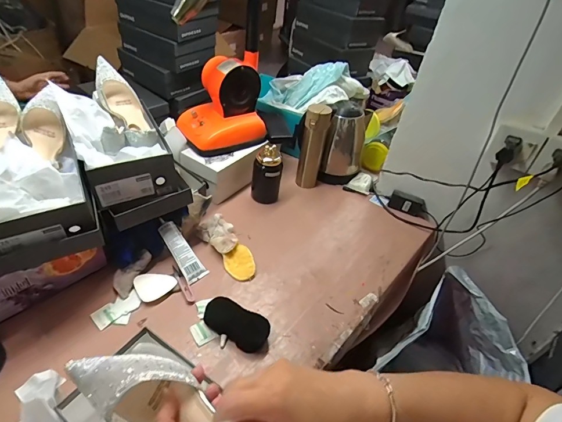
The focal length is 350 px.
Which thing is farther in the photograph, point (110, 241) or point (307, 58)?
point (307, 58)

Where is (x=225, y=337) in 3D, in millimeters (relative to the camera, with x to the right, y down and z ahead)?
(-105, 235, 640)

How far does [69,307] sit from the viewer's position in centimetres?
64.4

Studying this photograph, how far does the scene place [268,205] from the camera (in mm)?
960

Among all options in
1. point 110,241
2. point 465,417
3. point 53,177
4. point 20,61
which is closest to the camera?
point 465,417

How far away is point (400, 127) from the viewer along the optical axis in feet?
2.985

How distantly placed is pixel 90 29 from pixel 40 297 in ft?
6.422

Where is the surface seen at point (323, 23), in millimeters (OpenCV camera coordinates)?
(143, -644, 1202)

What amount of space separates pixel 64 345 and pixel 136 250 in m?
0.217

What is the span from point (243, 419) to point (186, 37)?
3.517 ft

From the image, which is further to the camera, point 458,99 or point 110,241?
point 458,99

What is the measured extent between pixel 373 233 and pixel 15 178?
0.768m

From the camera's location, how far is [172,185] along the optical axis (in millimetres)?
684

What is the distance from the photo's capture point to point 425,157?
889 mm

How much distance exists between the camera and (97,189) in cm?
61.6

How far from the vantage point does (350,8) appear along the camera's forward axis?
1.150 metres

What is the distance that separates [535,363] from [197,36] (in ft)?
4.349

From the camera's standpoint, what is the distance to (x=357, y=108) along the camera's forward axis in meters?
0.958

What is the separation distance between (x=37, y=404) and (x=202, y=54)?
104.3cm

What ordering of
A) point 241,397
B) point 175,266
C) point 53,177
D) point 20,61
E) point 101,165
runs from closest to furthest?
1. point 241,397
2. point 53,177
3. point 101,165
4. point 175,266
5. point 20,61

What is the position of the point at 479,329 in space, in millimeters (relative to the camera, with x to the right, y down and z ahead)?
(458, 274, 835)

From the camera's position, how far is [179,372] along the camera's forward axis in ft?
1.173

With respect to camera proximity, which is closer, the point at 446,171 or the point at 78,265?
the point at 78,265
